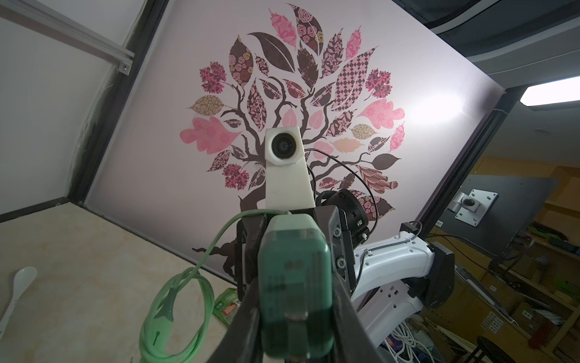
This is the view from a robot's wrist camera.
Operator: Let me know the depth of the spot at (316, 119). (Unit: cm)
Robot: around 64.1 centimetres
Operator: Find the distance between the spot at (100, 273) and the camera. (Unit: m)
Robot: around 0.452 metres
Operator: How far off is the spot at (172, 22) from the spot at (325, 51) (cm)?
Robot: around 45.4 centimetres
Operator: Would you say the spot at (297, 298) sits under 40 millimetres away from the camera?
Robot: no
